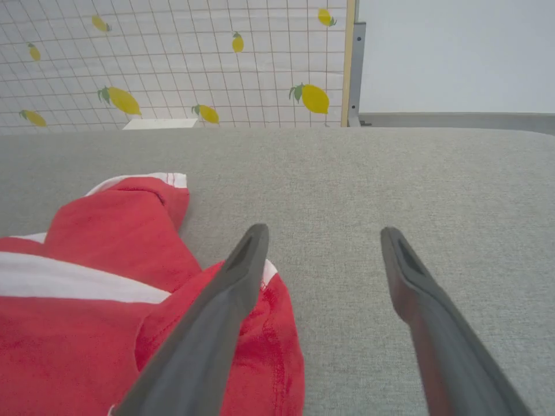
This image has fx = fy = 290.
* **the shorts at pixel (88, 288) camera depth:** 173 mm.
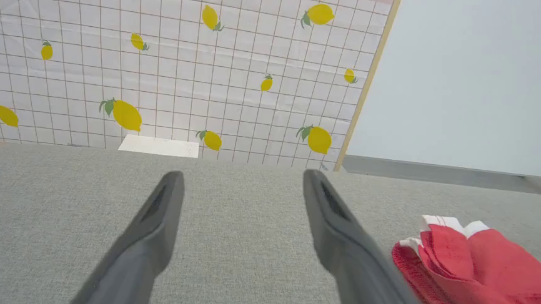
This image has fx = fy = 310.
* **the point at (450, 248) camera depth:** 275 mm.
